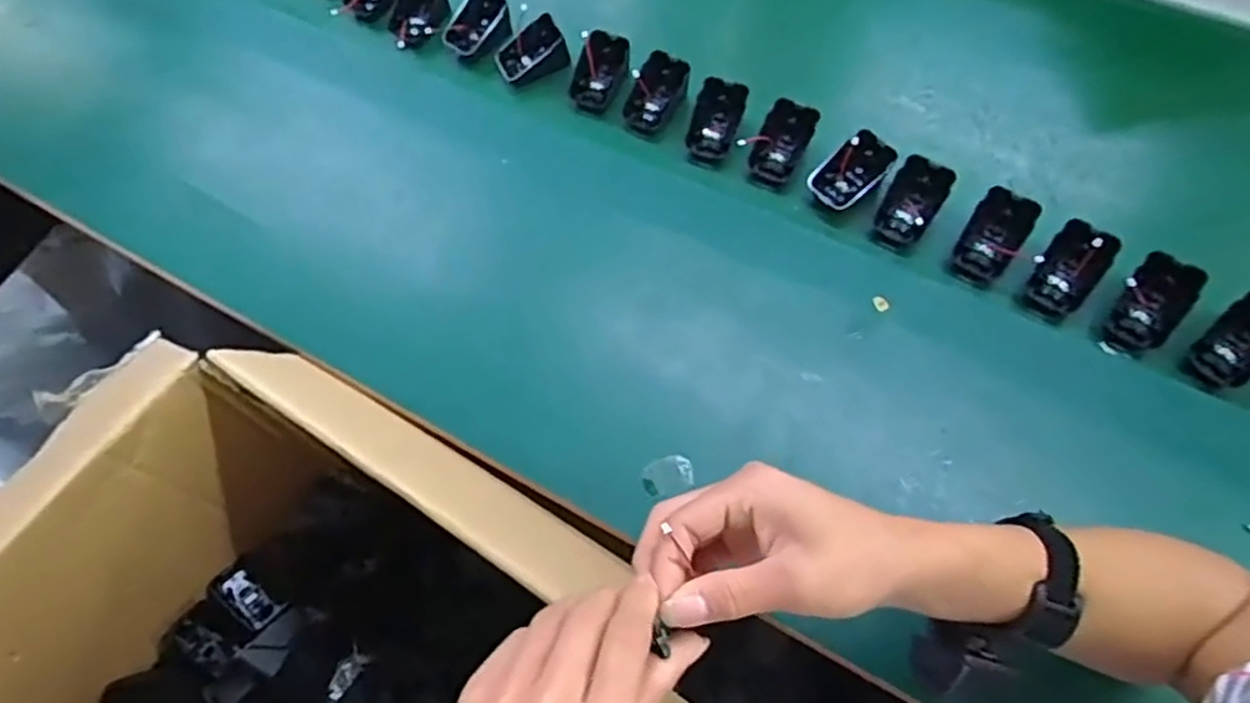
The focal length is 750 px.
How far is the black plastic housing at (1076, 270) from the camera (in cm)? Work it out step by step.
Opposite edges: (1097, 229), (1035, 312)
Real size: about 8.2 cm
Size in pixels = sqrt((1097 - 1035)^2 + (312 - 229)^2) = 104 px
Depth = focal length * real size / size in pixels = 750 * 8.2 / 104 = 59.1 cm
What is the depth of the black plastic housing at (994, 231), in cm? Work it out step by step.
Opposite edges: (1017, 194), (968, 282)
Real size: about 8.2 cm
Size in pixels = sqrt((1017 - 968)^2 + (282 - 194)^2) = 101 px
Depth = focal length * real size / size in pixels = 750 * 8.2 / 101 = 60.9 cm
